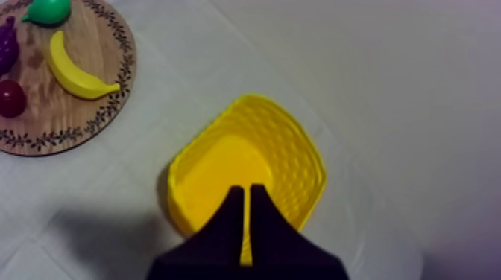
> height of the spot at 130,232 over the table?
0.0 centimetres.
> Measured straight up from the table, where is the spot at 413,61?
23.1 centimetres.
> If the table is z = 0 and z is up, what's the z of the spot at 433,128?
19.3 centimetres.
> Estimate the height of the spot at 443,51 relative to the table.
28.9 centimetres.
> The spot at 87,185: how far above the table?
0.0 centimetres.
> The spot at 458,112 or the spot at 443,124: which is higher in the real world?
The spot at 458,112.
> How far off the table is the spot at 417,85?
21.2 centimetres.
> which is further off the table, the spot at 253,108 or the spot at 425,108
The spot at 425,108.
